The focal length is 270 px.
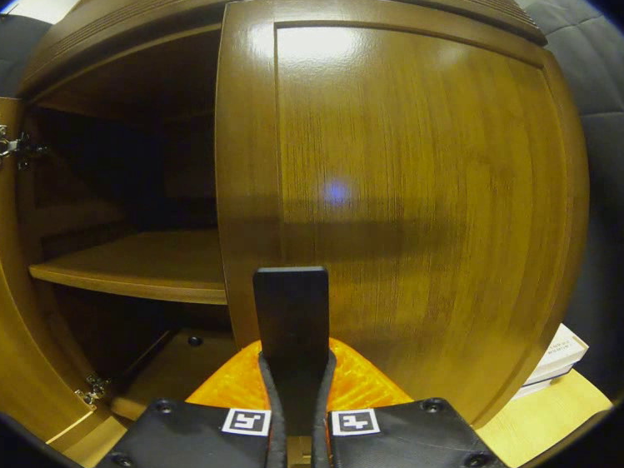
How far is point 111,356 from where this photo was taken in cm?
27.4

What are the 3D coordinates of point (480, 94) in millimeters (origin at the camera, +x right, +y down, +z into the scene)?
(104, -93, 116)

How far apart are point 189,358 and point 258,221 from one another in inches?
17.15

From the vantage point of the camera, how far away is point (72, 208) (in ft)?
0.76

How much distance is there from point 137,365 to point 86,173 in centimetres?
36.3

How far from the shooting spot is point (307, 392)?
0.08 m

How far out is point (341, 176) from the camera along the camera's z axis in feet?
0.43

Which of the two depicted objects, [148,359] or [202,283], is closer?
[202,283]

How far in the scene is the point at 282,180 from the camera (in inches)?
5.19

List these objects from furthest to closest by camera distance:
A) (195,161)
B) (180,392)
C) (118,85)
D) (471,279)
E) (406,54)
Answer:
(195,161)
(180,392)
(118,85)
(471,279)
(406,54)

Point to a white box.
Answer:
(556, 354)

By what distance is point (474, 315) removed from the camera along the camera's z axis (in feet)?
0.48

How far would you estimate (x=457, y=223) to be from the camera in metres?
0.13

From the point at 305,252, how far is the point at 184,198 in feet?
1.33

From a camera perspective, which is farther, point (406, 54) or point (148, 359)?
point (148, 359)

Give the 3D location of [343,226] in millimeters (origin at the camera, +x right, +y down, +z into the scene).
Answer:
(16, -5, 136)

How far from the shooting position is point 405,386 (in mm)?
161

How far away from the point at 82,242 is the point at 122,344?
199 millimetres
